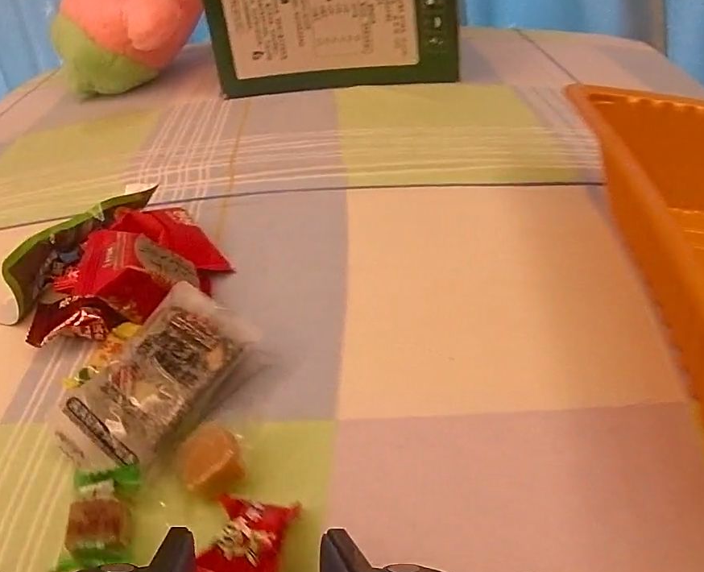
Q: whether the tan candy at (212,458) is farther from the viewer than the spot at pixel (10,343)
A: no
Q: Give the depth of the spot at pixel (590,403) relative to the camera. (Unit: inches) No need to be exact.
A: 9 inches
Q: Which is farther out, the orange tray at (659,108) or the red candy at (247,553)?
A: the orange tray
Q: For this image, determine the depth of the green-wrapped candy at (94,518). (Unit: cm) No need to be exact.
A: 18 centimeters
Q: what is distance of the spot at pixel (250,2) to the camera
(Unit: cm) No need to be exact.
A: 46 centimeters
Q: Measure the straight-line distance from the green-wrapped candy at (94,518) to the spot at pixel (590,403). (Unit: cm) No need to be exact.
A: 19 centimeters
